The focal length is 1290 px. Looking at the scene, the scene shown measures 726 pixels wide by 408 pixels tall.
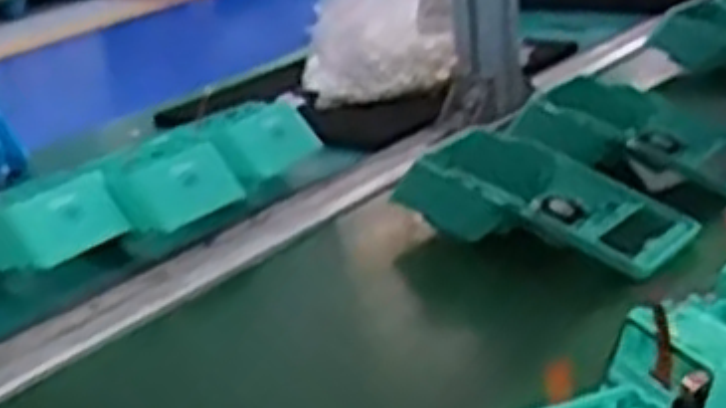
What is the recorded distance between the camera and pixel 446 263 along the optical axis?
86.3 cm

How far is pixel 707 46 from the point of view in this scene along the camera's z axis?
1204 millimetres

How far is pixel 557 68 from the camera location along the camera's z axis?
1264 millimetres

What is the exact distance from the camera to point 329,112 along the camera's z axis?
1.167 m

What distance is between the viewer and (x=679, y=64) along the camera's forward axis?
121.8 cm

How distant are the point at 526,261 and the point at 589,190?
0.087 m

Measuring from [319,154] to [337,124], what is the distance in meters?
0.193

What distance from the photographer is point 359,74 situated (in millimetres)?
1163

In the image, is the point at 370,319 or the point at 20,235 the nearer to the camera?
the point at 20,235

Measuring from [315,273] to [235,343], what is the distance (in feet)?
0.251

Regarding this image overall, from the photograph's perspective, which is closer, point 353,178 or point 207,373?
point 207,373

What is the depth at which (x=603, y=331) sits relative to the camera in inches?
31.81

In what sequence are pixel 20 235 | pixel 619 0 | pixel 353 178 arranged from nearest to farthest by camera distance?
1. pixel 20 235
2. pixel 353 178
3. pixel 619 0

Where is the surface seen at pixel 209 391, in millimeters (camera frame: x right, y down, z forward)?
(-96, 117, 818)

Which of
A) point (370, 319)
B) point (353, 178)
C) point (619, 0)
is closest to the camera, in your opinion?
point (370, 319)

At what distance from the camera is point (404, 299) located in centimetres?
87.7

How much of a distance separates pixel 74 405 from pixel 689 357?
367 millimetres

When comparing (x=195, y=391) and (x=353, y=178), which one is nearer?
(x=195, y=391)

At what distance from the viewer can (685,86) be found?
120.9 cm

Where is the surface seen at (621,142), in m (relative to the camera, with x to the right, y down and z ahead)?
(0.183, -0.044, 0.923)

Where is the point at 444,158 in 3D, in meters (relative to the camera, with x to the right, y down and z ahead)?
(0.058, -0.033, 0.930)

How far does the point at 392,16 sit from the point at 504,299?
386 mm

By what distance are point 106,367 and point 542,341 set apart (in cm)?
27.5
